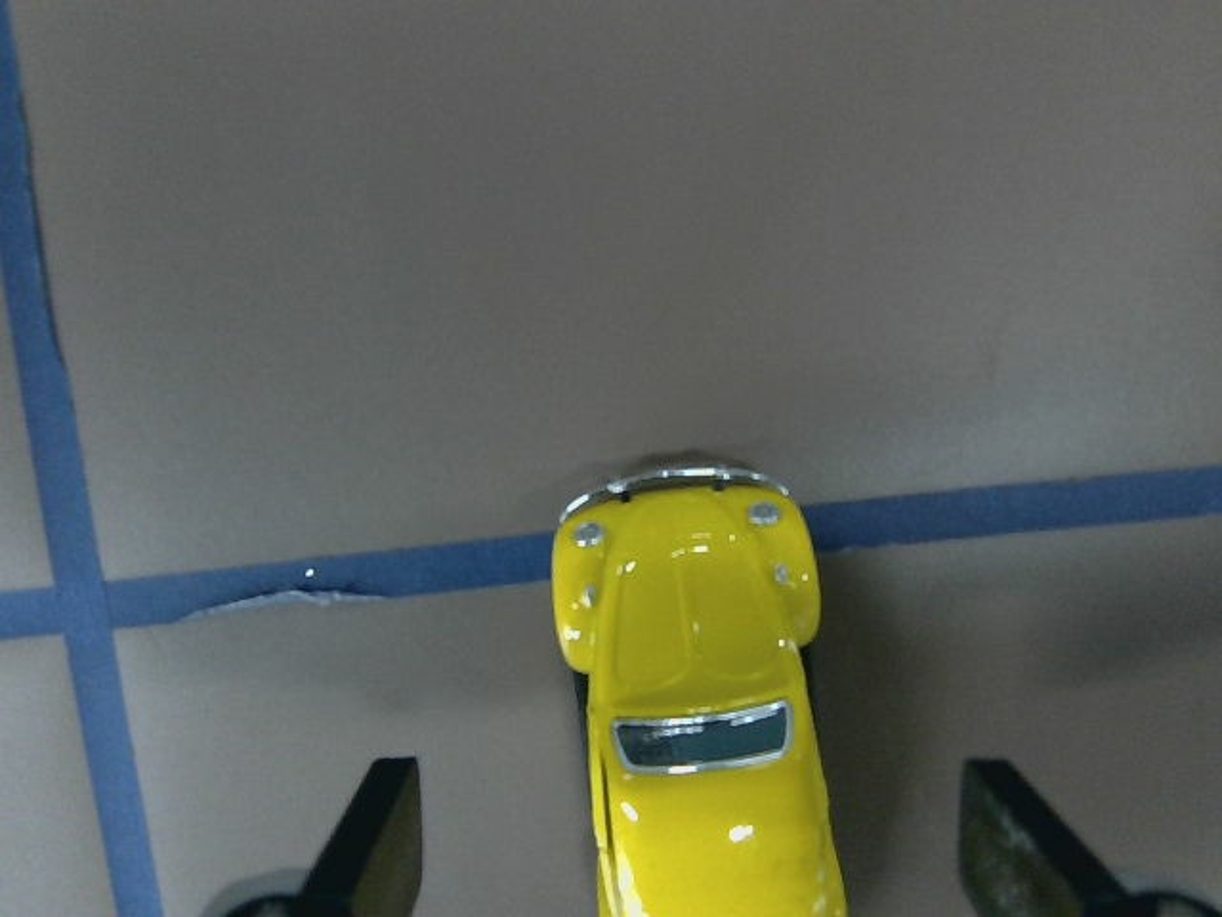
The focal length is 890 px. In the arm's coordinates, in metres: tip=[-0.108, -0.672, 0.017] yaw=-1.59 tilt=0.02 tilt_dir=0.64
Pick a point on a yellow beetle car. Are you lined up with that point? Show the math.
Yellow beetle car: pixel (684, 577)
Spot straight below the gripper: (684, 779)
Gap right in the image ≈ -0.001 m
Gap up in the image ≈ 0.039 m
Image right, in the arm's axes = (cos(yaw), sin(yaw)) = (cos(-1.59), sin(-1.59)) = (-0.019, -1.000)
Image up, in the arm's axes = (-sin(yaw), cos(yaw)) = (1.000, -0.019)
Move = gap right · image right + gap up · image up = -0.001 · (-0.019, -1.000) + 0.039 · (1.000, -0.019) = (0.039, 0.000) m
New position = tip + move = (-0.108, -0.672) + (0.039, 0.000) = (-0.069, -0.672) m
Distance to move = √(0.039² + 0.000²) = 0.039 m
Lined up (within 0.02 m)? 0.039 ≥ 0.02, so no
